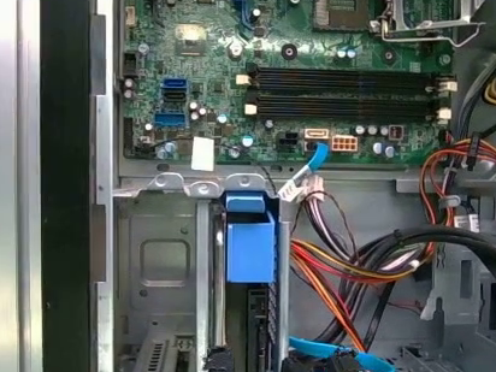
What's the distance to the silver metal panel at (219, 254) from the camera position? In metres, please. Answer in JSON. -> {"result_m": 0.218}
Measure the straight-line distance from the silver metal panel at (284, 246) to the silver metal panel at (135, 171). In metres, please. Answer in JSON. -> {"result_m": 0.165}
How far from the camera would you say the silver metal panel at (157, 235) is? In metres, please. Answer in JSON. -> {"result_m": 0.364}
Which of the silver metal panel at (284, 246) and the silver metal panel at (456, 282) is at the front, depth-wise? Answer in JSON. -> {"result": "silver metal panel at (284, 246)"}
